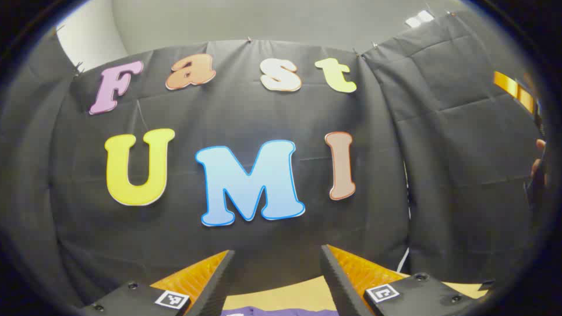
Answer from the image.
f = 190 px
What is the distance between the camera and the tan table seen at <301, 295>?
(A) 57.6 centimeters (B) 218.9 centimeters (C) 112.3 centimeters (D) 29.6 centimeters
(A)
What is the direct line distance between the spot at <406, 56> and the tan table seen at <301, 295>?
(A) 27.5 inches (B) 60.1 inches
(B)
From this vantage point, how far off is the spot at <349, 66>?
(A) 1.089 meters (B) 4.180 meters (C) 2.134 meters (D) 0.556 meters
(A)
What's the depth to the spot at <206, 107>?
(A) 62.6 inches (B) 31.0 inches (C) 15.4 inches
(B)
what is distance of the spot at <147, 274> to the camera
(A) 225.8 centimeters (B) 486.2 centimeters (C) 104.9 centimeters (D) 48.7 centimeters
(D)
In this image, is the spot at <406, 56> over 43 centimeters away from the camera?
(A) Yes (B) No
(A)
